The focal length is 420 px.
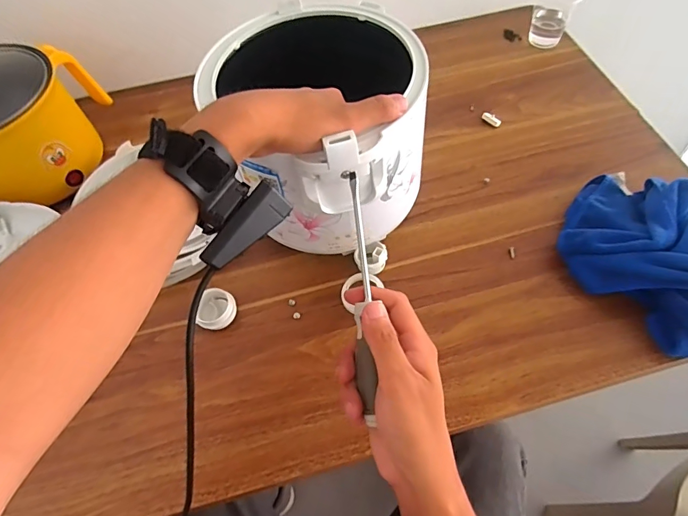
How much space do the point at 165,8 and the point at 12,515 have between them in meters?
0.633

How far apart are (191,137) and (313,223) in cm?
16.4

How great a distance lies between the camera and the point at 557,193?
48.8 cm

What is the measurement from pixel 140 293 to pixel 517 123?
518 mm

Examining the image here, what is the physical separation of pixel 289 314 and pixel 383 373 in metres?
0.196

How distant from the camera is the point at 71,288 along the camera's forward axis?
0.218 metres

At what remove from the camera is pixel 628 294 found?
0.408m

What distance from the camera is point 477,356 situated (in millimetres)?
402

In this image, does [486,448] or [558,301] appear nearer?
[558,301]

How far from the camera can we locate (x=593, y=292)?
408 mm

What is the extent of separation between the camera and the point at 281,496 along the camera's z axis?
0.878 m

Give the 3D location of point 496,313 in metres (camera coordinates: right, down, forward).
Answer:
(0.156, 0.057, 0.421)

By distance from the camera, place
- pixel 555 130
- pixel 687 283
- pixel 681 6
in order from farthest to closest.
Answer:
pixel 681 6, pixel 555 130, pixel 687 283

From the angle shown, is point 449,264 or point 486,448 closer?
point 449,264

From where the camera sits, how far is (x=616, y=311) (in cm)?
40.8

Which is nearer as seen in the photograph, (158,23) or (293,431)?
(293,431)

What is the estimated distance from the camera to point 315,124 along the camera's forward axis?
0.301 meters

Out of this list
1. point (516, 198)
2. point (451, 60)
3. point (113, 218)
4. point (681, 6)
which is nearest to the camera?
point (113, 218)

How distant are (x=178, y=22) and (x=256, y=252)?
40.5 cm

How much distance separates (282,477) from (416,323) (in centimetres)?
19.0

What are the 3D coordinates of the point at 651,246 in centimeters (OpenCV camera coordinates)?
(29.4, -1.1, 38.4)

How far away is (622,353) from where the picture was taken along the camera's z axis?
15.35 inches

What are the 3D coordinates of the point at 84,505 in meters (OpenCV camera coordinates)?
(-0.223, 0.213, 0.377)
